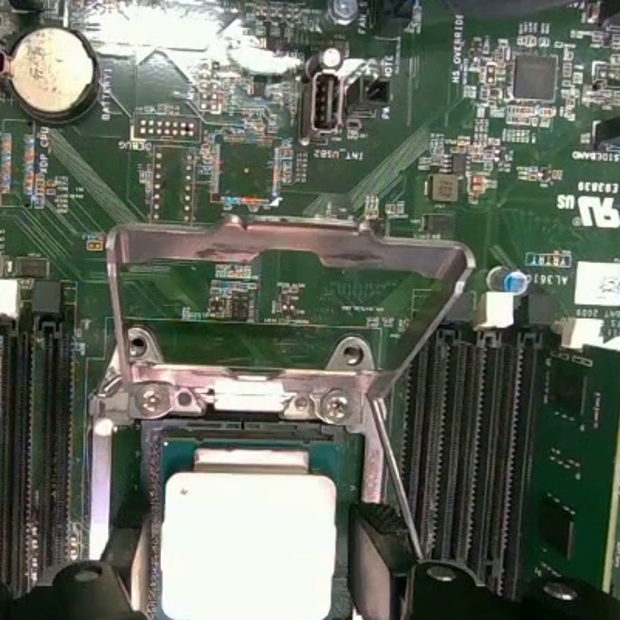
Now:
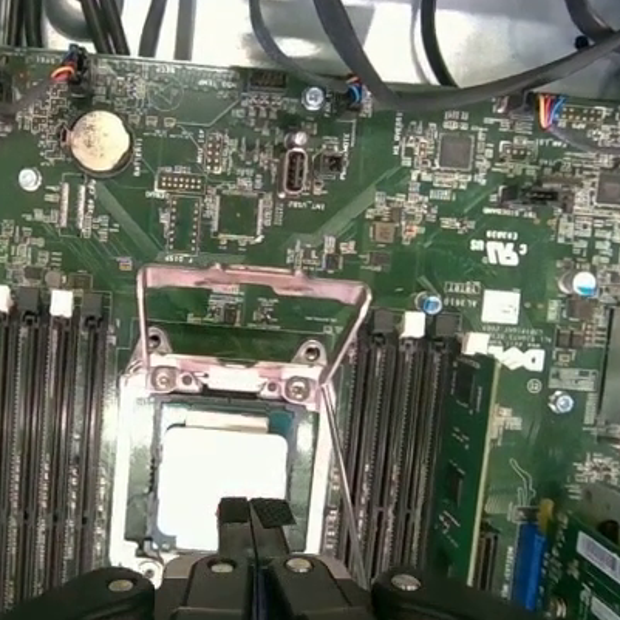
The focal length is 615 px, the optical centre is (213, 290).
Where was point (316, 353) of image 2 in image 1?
[358, 355]
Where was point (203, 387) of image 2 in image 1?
[207, 408]
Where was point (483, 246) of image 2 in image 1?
[573, 203]
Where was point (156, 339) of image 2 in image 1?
[141, 344]
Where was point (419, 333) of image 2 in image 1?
[506, 321]
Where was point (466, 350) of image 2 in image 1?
[570, 342]
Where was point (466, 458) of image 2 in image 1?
[577, 491]
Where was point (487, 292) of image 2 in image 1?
[581, 265]
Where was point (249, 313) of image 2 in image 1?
[266, 303]
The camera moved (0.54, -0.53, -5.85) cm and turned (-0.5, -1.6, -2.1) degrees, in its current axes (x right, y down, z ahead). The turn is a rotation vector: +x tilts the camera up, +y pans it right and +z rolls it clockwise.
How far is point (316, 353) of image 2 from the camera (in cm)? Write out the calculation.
Match in image 1: (358, 355)
Lens distortion: small
Without the rotation = (358, 355) rotated by (0.5, 1.6, 2.1) degrees = (374, 356)
Parallax in x = 374 − 316 = 58 px
Pixels from centre = 374 − 213 = 161 px
Depth = (focal length × move right − pixels from centre × move ahead) ÷ parallax = (615 × 0.54 − 161 × (-5.85)) ÷ 58 = (332.1 − (-941.85)) ÷ 58 = 1273.95 ÷ 58 = 22.0 cm
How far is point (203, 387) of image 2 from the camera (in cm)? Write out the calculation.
Match in image 1: (207, 408)
Lens distortion: small
Without the rotation = (207, 408) rotated by (0.5, 1.6, 2.1) degrees = (220, 402)
Parallax in x = 220 − 203 = 17 px
Pixels from centre = 220 − 213 = 7 px
Depth = (focal length × move right − pixels from centre × move ahead) ÷ parallax = (615 × 0.54 − 7 × (-5.85)) ÷ 17 = (332.1 − (-40.95)) ÷ 17 = 373.05 ÷ 17 = 21.9 cm
